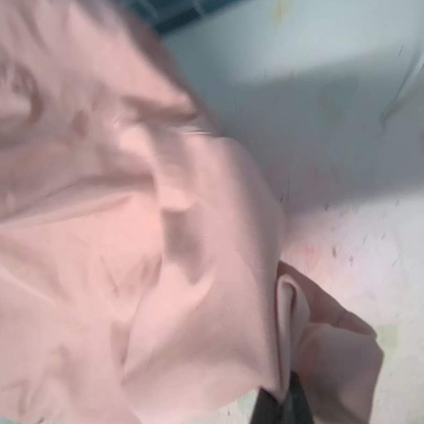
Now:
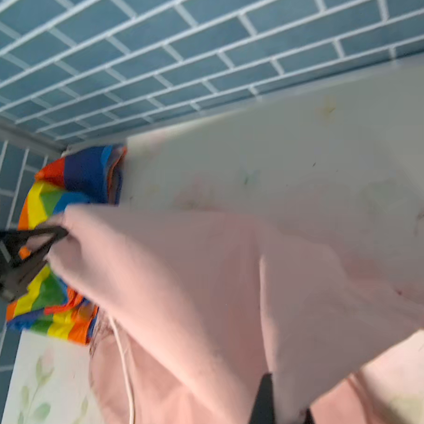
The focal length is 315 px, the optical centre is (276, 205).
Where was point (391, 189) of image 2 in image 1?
[354, 86]
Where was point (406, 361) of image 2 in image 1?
[376, 281]
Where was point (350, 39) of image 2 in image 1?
out of view
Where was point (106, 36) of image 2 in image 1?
out of view
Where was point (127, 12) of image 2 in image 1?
out of view
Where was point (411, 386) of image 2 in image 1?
[383, 310]
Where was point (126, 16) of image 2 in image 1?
out of view
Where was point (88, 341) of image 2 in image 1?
hidden
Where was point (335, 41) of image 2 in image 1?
out of view
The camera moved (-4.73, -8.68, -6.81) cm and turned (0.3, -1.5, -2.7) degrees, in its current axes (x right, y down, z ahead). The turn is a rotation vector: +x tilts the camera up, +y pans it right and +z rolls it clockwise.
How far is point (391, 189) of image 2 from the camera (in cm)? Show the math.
In image 1: (354, 86)
Lens distortion: small, but non-square pixels can throw off triangulation
Depth ≈ 37.5 cm
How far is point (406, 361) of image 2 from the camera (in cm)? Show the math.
In image 1: (376, 281)
Lens distortion: small, but non-square pixels can throw off triangulation
Depth ≈ 32.6 cm
